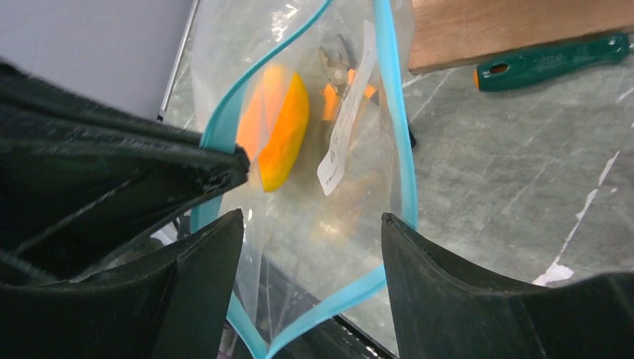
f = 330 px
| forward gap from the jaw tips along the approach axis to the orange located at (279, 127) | 15 cm |
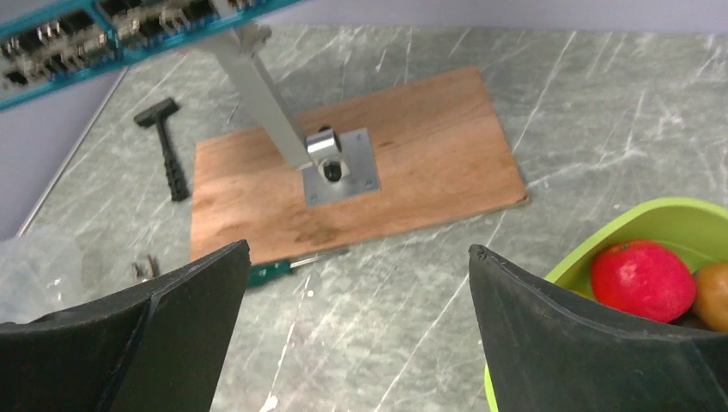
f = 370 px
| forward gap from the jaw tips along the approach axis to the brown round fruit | 6 cm |
